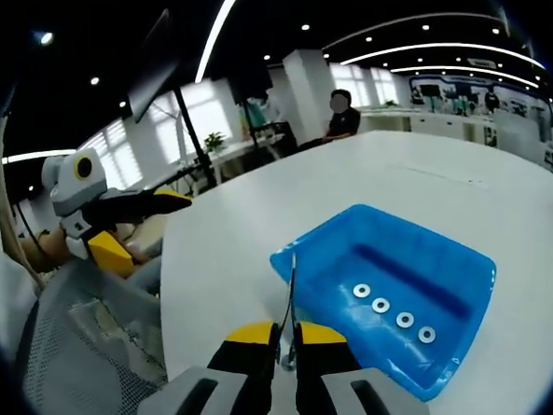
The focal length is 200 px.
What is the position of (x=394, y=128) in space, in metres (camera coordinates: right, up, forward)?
(1.957, 1.403, 2.726)

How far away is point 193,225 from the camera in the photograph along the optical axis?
44.4 centimetres

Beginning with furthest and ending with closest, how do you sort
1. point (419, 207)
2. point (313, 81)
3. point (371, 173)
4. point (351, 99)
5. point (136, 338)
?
point (313, 81), point (351, 99), point (371, 173), point (419, 207), point (136, 338)

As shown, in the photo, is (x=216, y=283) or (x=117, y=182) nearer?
(x=216, y=283)

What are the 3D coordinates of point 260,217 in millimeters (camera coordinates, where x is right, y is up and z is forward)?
(-30, -19, 373)

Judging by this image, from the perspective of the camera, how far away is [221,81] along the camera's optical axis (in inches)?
136.07

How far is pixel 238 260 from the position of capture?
0.269 meters

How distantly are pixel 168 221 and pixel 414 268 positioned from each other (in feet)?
2.000

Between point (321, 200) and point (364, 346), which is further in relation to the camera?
point (321, 200)

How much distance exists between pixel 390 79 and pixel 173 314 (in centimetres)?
689.3

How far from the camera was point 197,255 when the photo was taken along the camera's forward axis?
12.46 inches

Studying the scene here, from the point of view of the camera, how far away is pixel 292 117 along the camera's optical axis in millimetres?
4058

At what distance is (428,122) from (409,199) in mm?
2351

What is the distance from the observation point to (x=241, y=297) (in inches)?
8.05

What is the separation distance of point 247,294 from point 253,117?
5.841 feet

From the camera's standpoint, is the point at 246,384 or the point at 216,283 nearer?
the point at 246,384

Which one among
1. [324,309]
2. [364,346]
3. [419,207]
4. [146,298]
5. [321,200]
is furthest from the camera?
[321,200]

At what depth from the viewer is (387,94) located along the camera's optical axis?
4501 mm

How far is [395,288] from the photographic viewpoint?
14.9 cm

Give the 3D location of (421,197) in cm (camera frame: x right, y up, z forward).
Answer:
(25.0, 2.4, 27.6)

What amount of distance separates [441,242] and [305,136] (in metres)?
4.122

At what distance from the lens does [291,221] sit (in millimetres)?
326

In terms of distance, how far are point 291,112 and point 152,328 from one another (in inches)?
176.99
